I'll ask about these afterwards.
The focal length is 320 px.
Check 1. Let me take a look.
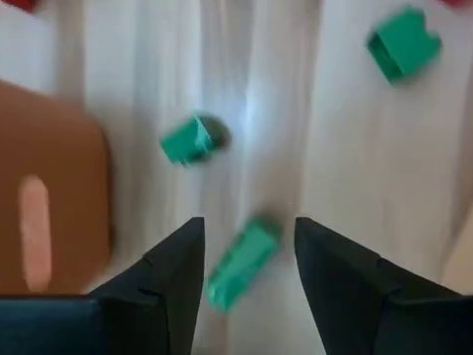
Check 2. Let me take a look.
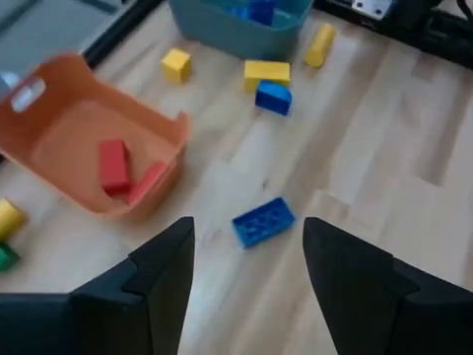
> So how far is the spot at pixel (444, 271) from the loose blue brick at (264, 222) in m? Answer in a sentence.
The actual distance between the spot at pixel (444, 271) and the loose blue brick at (264, 222) is close to 0.207 metres.
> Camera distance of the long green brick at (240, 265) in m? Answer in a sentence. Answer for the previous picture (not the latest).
From where the picture was taken, the long green brick at (240, 265) is about 0.209 metres away.
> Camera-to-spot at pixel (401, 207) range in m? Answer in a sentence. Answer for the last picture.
The camera depth at the spot at pixel (401, 207) is 0.395 metres.
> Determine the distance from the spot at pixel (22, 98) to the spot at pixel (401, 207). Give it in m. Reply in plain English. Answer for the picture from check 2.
Straight-line distance, the spot at pixel (22, 98) to the spot at pixel (401, 207): 0.468 metres.
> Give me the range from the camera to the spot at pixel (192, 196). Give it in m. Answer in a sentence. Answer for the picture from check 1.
The camera depth at the spot at pixel (192, 196) is 0.242 metres.
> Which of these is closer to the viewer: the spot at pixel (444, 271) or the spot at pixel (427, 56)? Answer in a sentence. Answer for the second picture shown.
Between the spot at pixel (444, 271) and the spot at pixel (427, 56), the one more in the foreground is the spot at pixel (444, 271).
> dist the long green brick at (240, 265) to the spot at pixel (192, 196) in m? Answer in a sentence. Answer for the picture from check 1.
The estimated distance from the spot at pixel (192, 196) to the long green brick at (240, 265) is 0.065 metres.
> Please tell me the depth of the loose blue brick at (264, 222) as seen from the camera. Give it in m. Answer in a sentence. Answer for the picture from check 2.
The camera's distance to the loose blue brick at (264, 222) comes out to 0.359 metres.
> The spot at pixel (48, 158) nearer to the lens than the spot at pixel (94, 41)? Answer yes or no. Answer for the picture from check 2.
Yes
